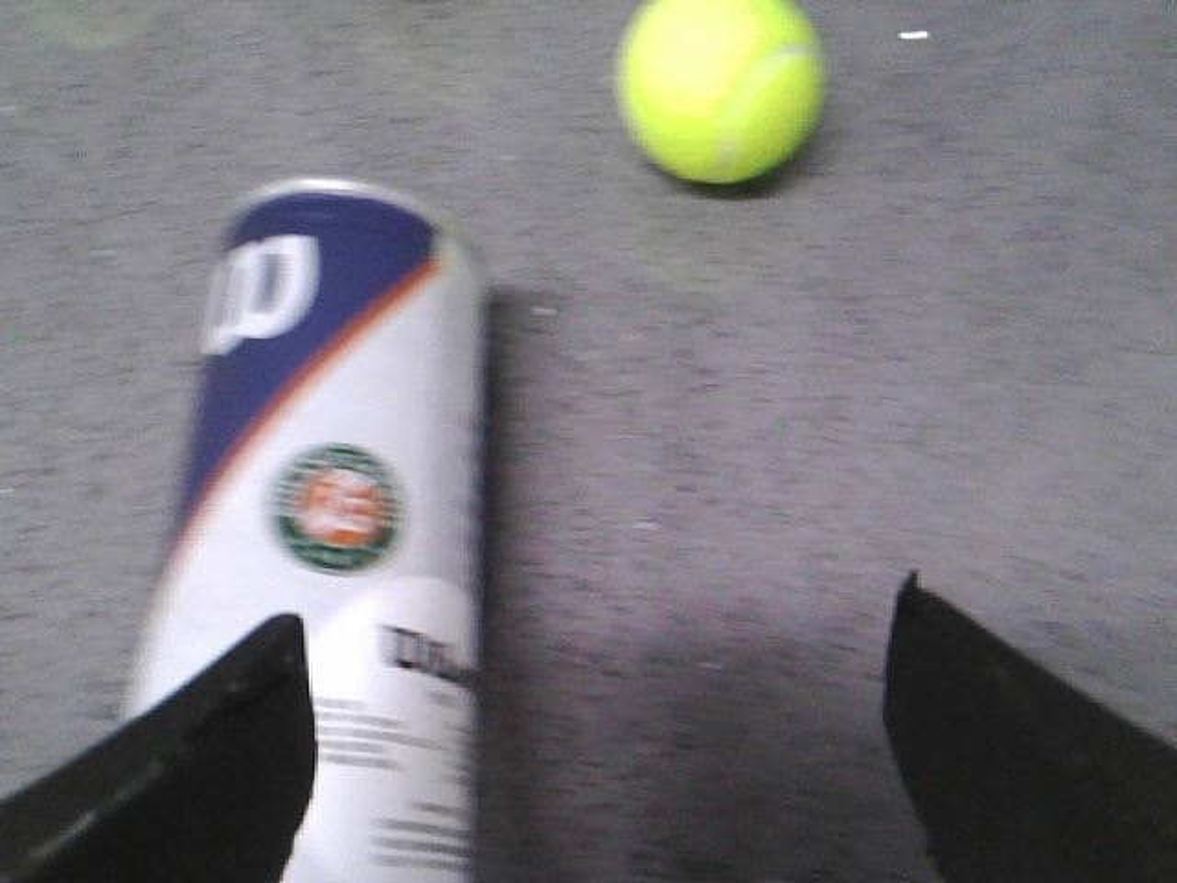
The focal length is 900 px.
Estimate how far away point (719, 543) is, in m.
0.27
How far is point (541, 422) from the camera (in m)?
0.29
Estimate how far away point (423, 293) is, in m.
0.24
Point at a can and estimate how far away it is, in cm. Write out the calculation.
Location: (328, 497)
Edges: (175, 527), (477, 534)
Apparent span = √((477 - 175)² + (534 - 527)²) = 302 px
True span ≈ 6.9 cm
Depth = focal length × true span / apparent span = 900 × 6.9 / 302 = 20.6 cm
